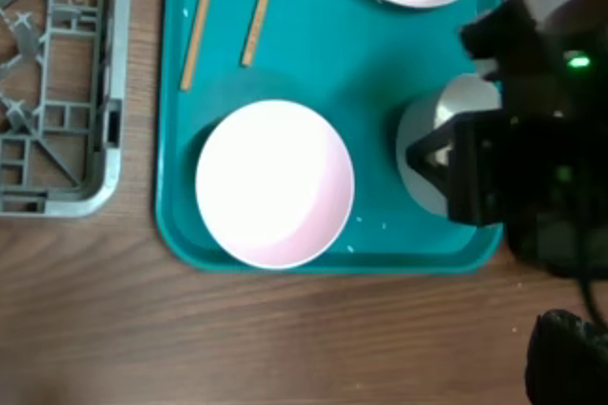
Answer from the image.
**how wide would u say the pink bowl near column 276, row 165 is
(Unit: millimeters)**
My estimate is 117 millimeters.

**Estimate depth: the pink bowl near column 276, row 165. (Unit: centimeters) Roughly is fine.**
The pink bowl near column 276, row 165 sits about 46 centimeters away.

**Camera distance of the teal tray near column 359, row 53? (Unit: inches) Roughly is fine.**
Somewhere near 20 inches.

